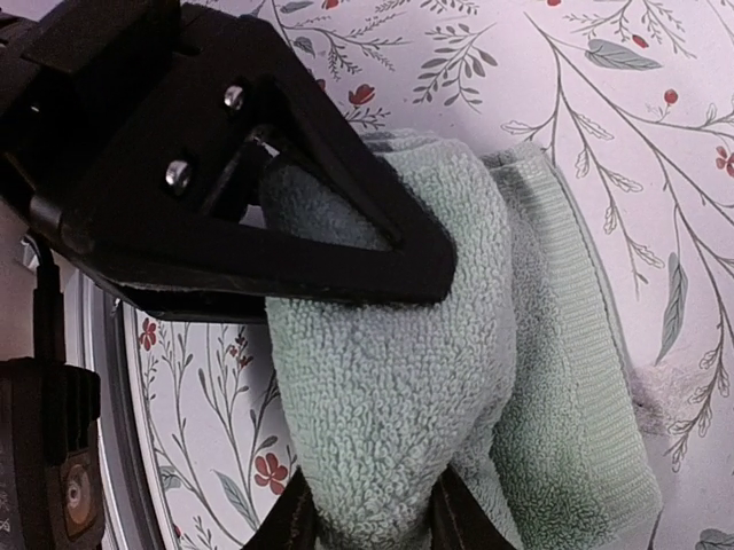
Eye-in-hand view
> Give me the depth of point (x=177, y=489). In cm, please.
14.3 cm
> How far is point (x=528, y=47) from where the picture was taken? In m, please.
0.134 m
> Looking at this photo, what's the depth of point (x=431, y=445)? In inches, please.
3.0 in
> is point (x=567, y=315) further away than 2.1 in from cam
yes
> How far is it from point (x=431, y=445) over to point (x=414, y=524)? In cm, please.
1.8 cm
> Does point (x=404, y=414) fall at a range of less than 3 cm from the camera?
no
